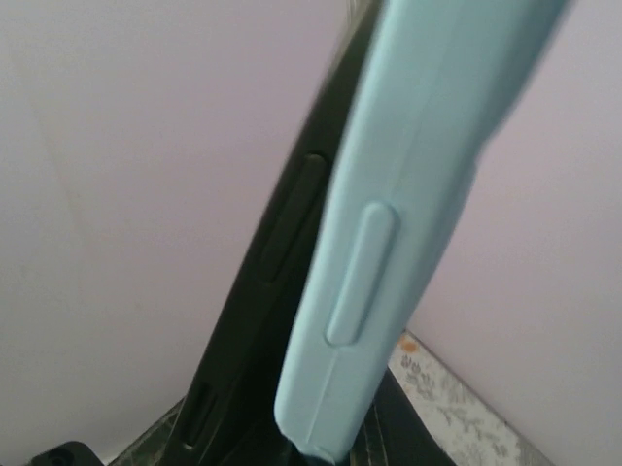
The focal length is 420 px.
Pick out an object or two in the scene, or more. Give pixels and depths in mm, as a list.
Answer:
- phone case (381, 194): 45 mm

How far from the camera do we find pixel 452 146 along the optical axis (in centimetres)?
4.1

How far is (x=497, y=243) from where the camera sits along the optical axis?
1.557ft

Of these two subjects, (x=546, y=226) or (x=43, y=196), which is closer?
(x=546, y=226)

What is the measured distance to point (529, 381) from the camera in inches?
19.37

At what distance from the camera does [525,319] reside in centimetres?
46.8

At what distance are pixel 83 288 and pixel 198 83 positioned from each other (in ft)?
1.05

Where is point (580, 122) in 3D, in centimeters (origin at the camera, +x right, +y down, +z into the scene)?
(22.6, -9.2, 33.8)

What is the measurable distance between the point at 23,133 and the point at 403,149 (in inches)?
22.92

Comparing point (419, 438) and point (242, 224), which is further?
point (242, 224)

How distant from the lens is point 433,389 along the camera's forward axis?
2.045 ft

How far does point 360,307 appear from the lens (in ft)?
0.17

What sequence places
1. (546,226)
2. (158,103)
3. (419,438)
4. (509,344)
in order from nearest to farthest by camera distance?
(419,438)
(546,226)
(509,344)
(158,103)

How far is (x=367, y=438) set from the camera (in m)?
0.06

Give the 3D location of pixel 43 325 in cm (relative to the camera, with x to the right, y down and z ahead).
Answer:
(-36.4, 12.6, 57.9)

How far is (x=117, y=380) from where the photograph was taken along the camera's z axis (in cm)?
64.2

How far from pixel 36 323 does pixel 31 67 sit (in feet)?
1.08

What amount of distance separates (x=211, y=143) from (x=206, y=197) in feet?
0.25
